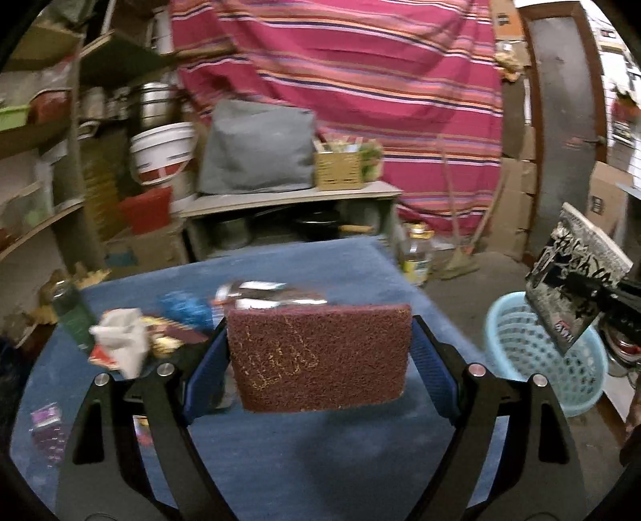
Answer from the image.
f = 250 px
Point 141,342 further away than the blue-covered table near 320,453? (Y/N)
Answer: Y.
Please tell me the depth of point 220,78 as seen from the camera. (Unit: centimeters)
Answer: 84.5 cm.
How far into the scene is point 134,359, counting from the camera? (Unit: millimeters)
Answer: 227 mm.
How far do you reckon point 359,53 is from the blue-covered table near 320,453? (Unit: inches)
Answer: 53.0 in.
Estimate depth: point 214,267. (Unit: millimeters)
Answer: 450 mm.
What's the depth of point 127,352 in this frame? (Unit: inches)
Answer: 8.9 in.
